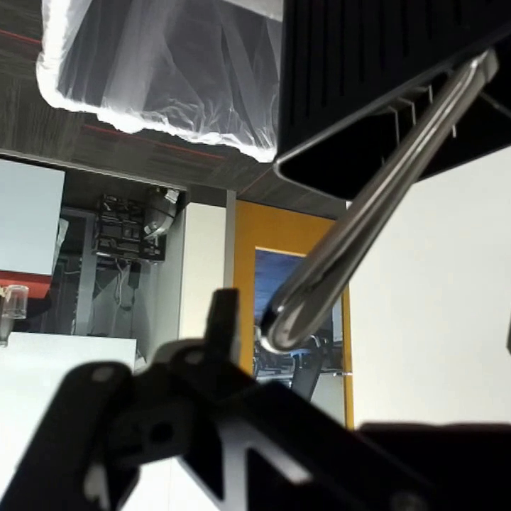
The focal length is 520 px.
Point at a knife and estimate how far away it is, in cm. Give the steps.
Position in the image: (371, 216)
Opposite edges: (270, 350), (472, 58)
Size in the image = √((472 - 270)² + (350 - 58)²) = 355 px
True size ≈ 11.1 cm
Depth = focal length · true size / size in the image = 520 · 11.1 / 355 = 16.3 cm
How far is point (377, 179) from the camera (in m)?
0.16
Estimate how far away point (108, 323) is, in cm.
355.3
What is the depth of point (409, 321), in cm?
87.8
